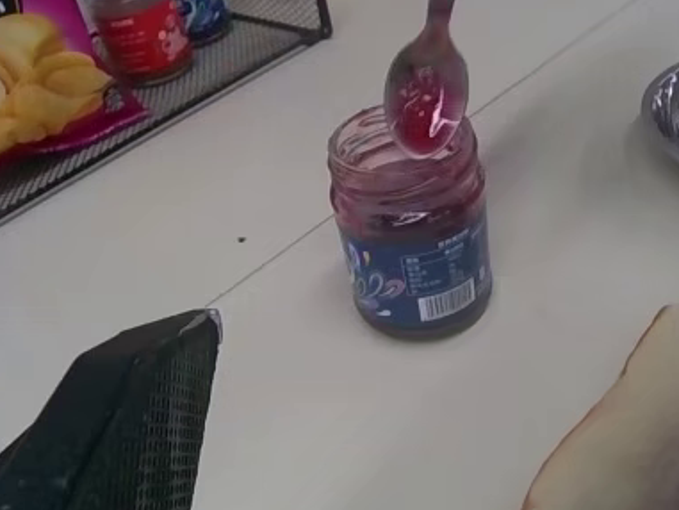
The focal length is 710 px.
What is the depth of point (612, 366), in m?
0.259
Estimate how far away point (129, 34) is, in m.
0.470
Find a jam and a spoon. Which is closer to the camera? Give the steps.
Jam: at (410, 216), depth ≈ 23.8 cm
Spoon: at (426, 82), depth ≈ 21.5 cm
Compare the depths: 21.5 < 23.8
Closer to the camera: spoon
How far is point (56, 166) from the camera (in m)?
0.420
